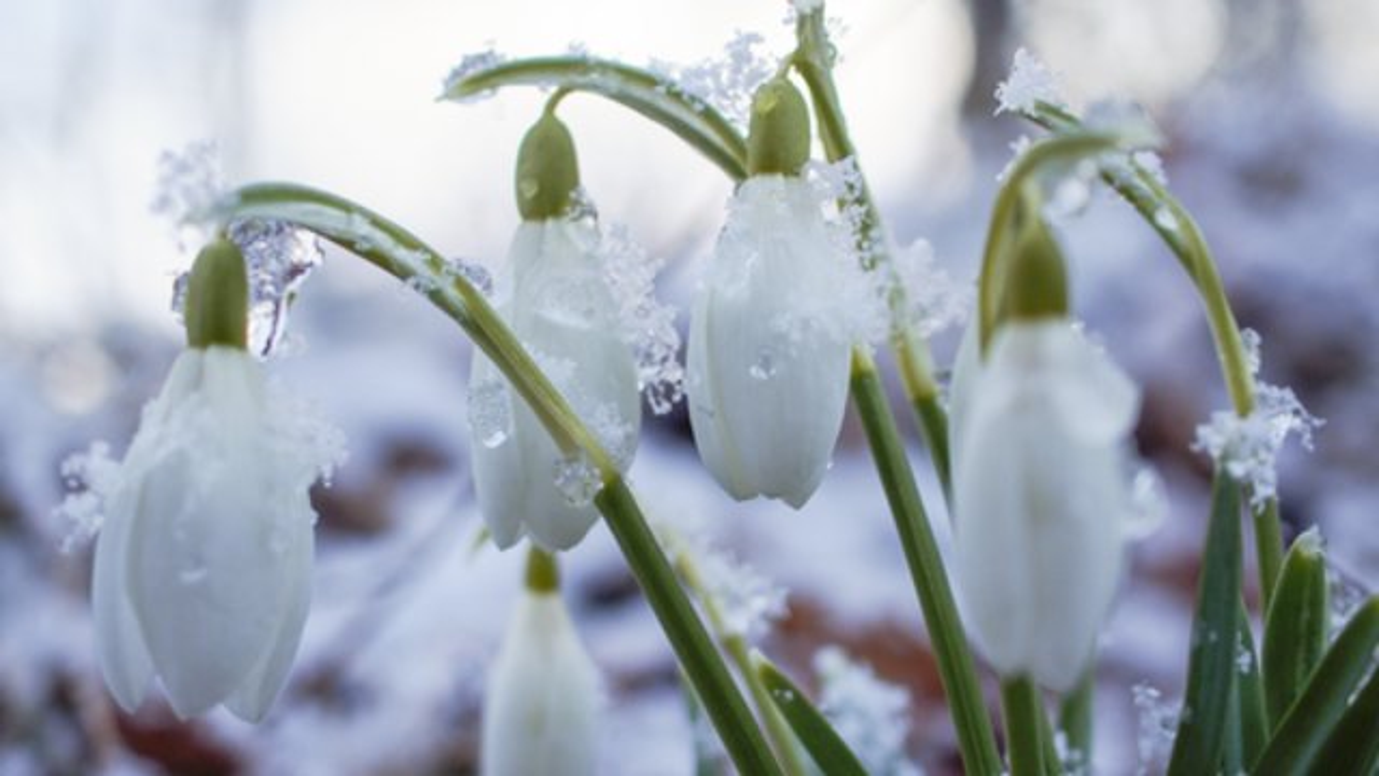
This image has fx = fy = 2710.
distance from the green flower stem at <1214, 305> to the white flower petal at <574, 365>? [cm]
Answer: 3.8
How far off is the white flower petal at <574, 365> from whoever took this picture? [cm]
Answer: 15.7
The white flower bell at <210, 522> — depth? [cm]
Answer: 14.4
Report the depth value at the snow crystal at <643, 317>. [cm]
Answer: 15.9
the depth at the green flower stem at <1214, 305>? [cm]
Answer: 15.9
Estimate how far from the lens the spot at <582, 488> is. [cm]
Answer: 15.3
